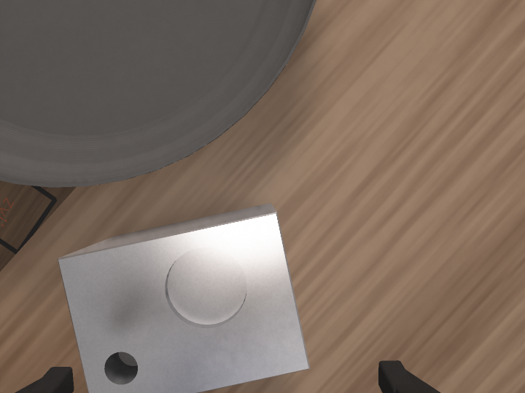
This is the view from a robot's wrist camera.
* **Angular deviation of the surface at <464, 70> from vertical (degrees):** 90°
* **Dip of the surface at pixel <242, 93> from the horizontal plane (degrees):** 34°
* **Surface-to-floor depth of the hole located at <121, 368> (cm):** 1.5 cm
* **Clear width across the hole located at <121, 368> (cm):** 1.1 cm
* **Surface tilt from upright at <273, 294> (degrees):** 90°
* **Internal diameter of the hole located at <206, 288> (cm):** 2.7 cm
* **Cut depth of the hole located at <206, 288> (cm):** 0.4 cm
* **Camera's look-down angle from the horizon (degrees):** 88°
